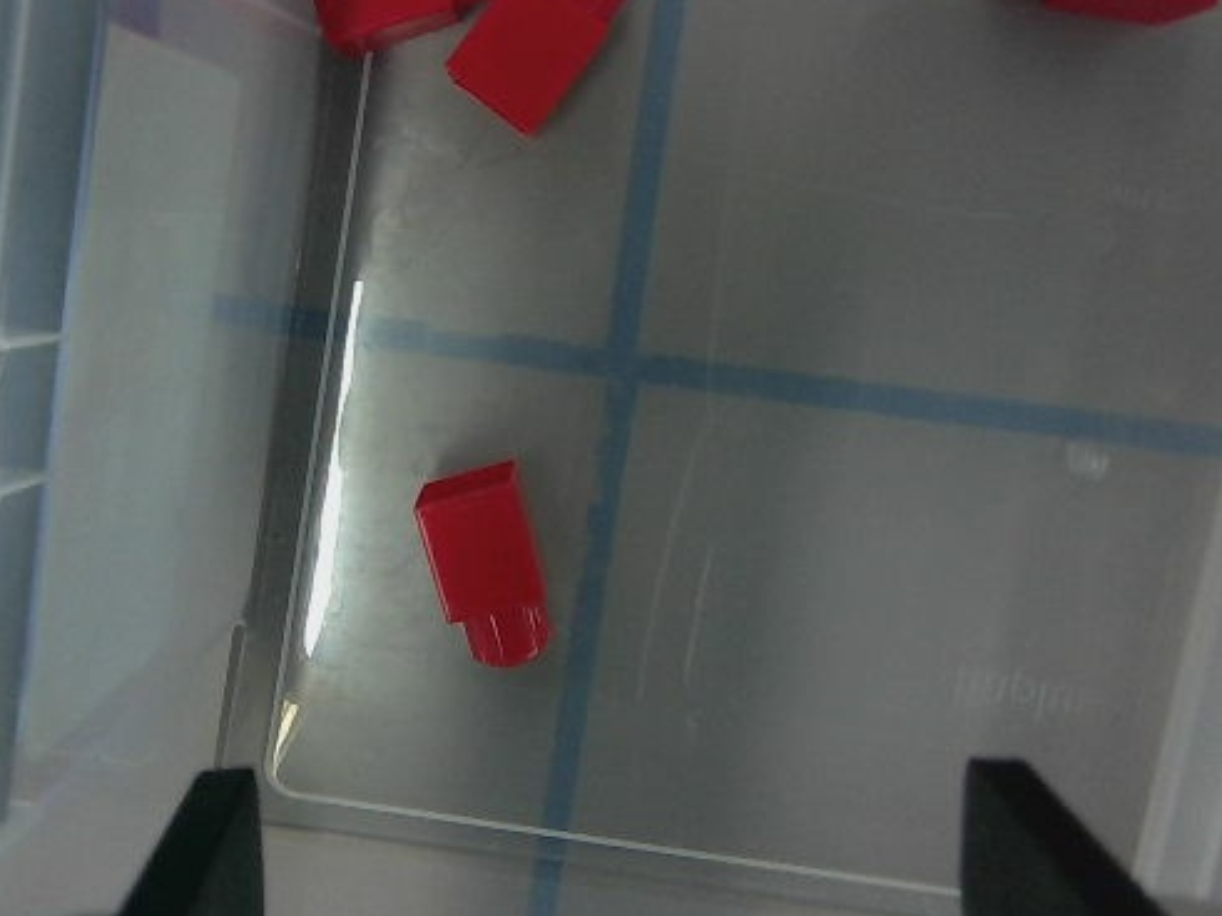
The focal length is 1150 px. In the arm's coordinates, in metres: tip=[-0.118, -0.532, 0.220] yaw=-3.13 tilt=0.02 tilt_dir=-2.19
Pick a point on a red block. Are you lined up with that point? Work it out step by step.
Red block: pixel (471, 516)
Where the gripper would land: (551, 485)
Gap right in the picture ≈ -0.025 m
Gap up in the picture ≈ -0.001 m
Picture right, in the arm's axes = (cos(yaw), sin(yaw)) = (cos(-3.13), sin(-3.13)) = (-1.000, -0.012)
Picture up, in the arm's axes = (-sin(yaw), cos(yaw)) = (0.012, -1.000)
Move = gap right × picture right + gap up × picture up = -0.025 × (-1.000, -0.012) + (-0.001) × (0.012, -1.000) = (0.025, 0.001) m
Target = tip + move = (-0.118, -0.532) + (0.025, 0.001) = (-0.093, -0.531) m
Distance to move = √(0.025² + 0.001²) = 0.025 m
Lined up (within 0.02 m)? 0.025 ≥ 0.02, so no
